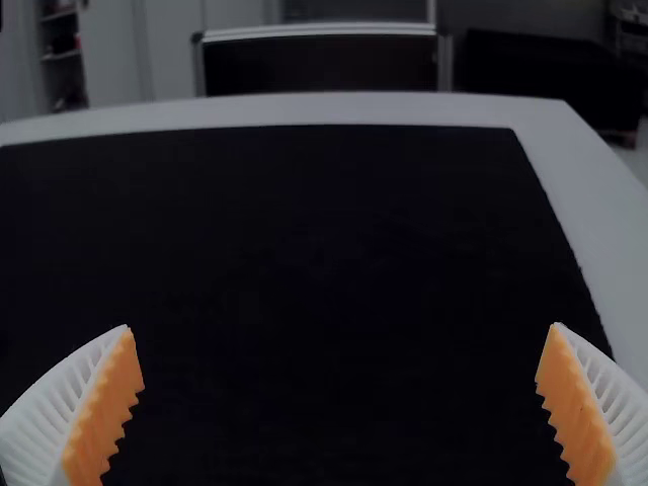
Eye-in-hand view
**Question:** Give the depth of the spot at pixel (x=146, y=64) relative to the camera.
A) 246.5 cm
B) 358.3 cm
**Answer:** B) 358.3 cm

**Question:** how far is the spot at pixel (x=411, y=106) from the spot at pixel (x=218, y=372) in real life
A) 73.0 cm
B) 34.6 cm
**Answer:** A) 73.0 cm

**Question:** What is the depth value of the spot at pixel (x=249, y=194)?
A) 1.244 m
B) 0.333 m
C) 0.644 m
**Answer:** C) 0.644 m

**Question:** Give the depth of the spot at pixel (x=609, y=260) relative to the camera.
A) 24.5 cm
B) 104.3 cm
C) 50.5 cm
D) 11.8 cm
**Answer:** C) 50.5 cm

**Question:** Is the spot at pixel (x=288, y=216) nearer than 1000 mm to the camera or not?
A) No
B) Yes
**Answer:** B) Yes

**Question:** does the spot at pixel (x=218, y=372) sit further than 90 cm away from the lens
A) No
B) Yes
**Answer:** A) No

